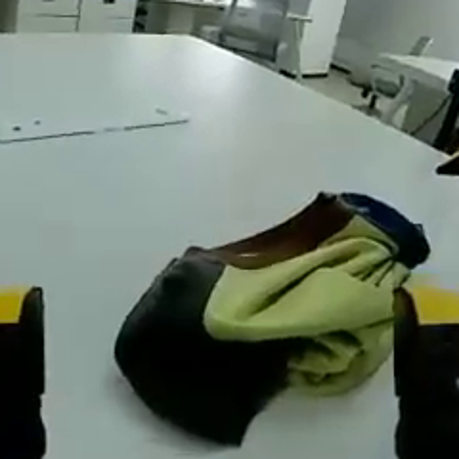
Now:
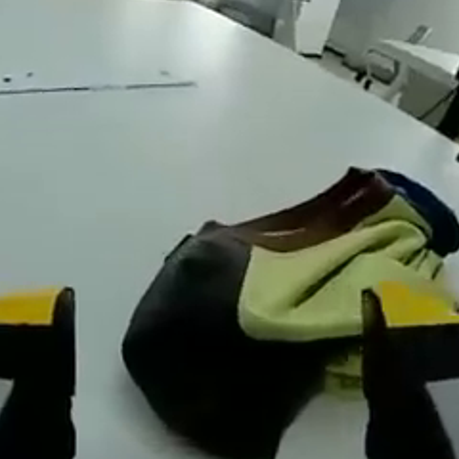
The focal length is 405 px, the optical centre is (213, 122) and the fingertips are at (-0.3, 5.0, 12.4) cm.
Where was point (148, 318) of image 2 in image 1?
[133, 325]
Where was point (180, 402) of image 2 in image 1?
[163, 396]
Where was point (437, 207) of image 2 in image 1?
[402, 224]
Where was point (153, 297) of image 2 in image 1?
[139, 309]
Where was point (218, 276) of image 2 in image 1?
[190, 290]
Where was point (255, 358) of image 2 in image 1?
[222, 357]
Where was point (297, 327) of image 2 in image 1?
[254, 330]
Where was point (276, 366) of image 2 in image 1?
[241, 363]
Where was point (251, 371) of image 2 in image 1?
[220, 368]
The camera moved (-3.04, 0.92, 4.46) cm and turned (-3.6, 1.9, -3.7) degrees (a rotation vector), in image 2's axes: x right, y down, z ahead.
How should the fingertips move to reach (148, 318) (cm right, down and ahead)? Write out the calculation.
Same point in image 1: (133, 325)
Lens distortion: too large to triangulate
Depth: about 17.6 cm
Right of the camera: about -3.1 cm
Down from the camera: about 9.4 cm
Offset = (right, down, depth) - fingertips = (-3.1, 9.4, 17.6) - (-0.3, 5.0, 12.4) = (-2.8, 4.4, 5.2) cm
Between the fingers? no
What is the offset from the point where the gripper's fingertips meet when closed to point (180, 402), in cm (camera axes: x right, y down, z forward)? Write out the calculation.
Same point in image 1: (163, 396)
Lens distortion: too large to triangulate
Depth: about 15.1 cm
Right of the camera: about -1.5 cm
Down from the camera: about 12.7 cm
Offset = (right, down, depth) - fingertips = (-1.5, 12.7, 15.1) - (-0.3, 5.0, 12.4) = (-1.2, 7.7, 2.7) cm
Between the fingers? no
